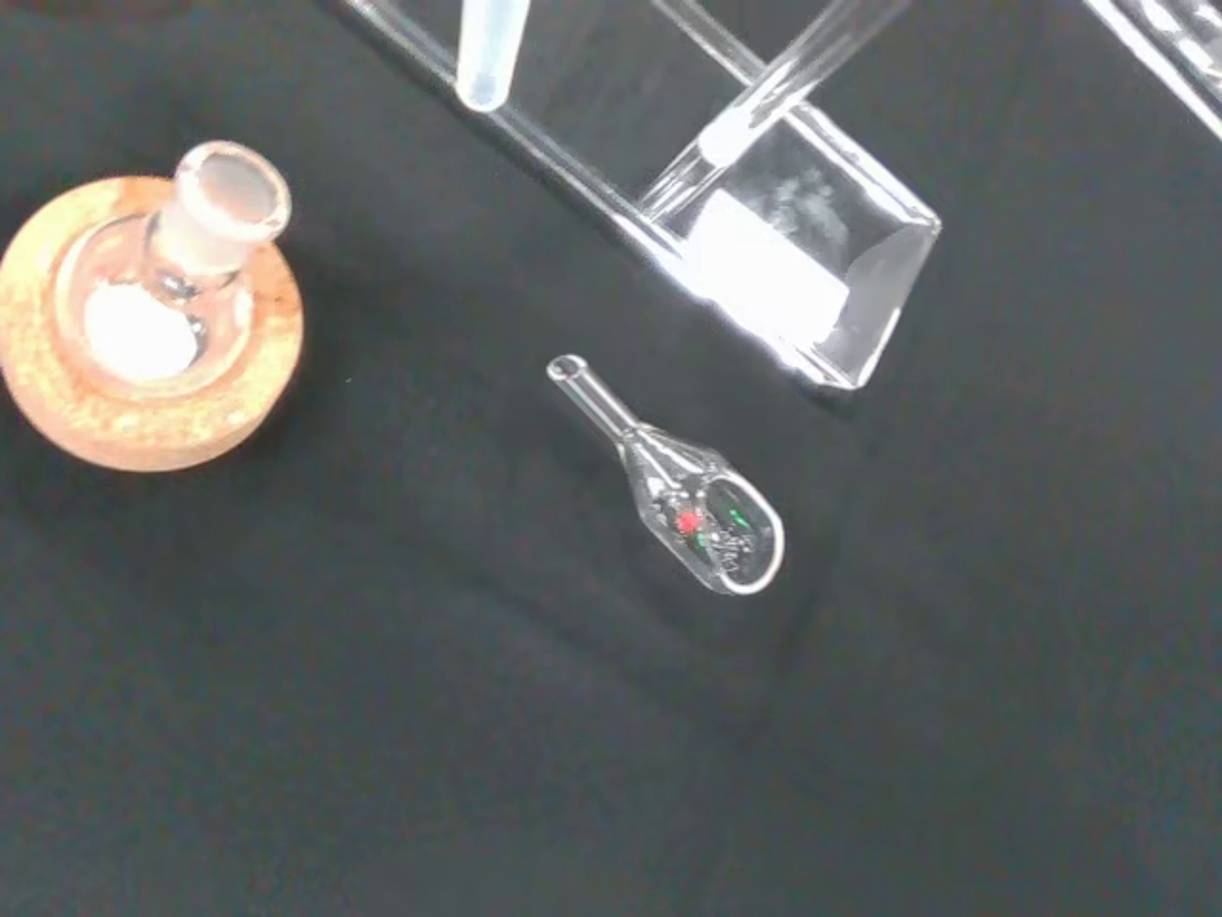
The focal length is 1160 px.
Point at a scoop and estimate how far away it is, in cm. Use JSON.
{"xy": [684, 495], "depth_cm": 40.2}
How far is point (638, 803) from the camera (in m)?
0.39
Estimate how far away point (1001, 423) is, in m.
0.50
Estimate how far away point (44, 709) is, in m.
0.32
